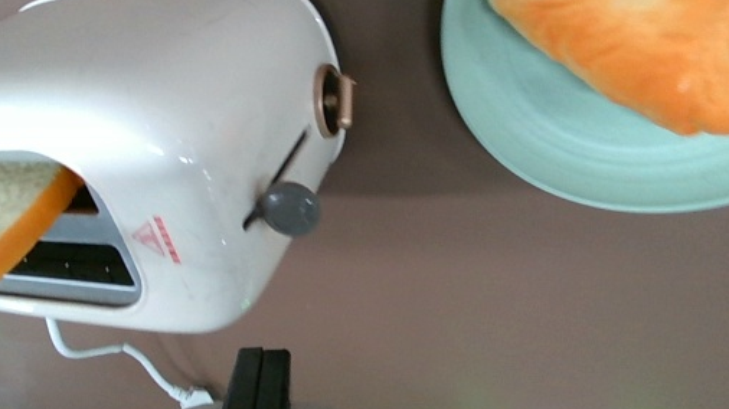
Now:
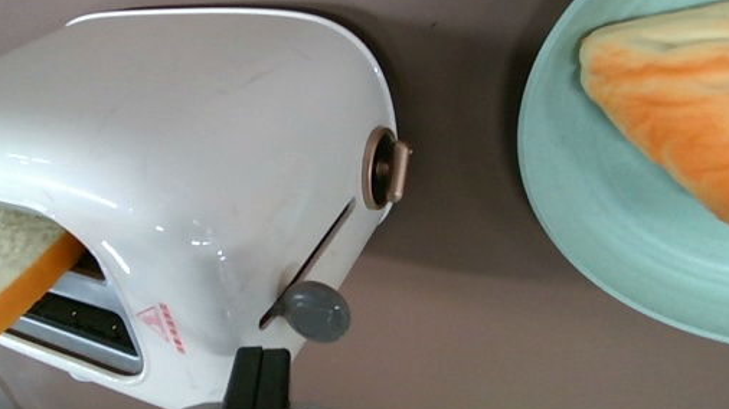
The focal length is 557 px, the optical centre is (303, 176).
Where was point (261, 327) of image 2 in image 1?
[245, 229]
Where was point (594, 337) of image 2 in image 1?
[532, 236]
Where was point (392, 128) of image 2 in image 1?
[335, 65]
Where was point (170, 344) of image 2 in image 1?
[166, 258]
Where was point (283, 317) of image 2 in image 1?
[262, 219]
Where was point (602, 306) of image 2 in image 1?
[535, 205]
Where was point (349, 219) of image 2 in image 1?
[308, 145]
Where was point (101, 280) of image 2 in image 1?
[95, 214]
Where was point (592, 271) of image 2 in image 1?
[521, 169]
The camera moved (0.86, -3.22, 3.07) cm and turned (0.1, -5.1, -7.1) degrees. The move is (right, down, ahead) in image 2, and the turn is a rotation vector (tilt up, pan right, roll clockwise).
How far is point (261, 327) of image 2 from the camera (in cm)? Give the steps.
In image 1: (245, 229)
Lens distortion: small
With the camera's turn undone = (245, 229) rotated by (-0.1, 5.1, 7.1) degrees = (289, 225)
Disparity in y = 225 - 327 = -102 px
Pixels from centre = 225 - 176 = 49 px
Depth = (focal length * move down - pixels from centre * move ahead) / disparity = (557 * (-3.22) - 49 * 3.07) / (-102) = (-1793.54 - 150.43) / (-102) = -1943.97 / (-102) = 19.1 cm
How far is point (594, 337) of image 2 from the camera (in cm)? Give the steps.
In image 1: (532, 236)
Lens distortion: small
With the camera's turn undone = (532, 236) rotated by (-0.1, 5.1, 7.1) degrees = (582, 272)
Disparity in y = 272 - 337 = -65 px
Pixels from centre = 272 - 176 = 96 px
Depth = (focal length * move down - pixels from centre * move ahead) / disparity = (557 * (-3.22) - 96 * 3.07) / (-65) = (-1793.54 - 294.72) / (-65) = -2088.26 / (-65) = 32.1 cm
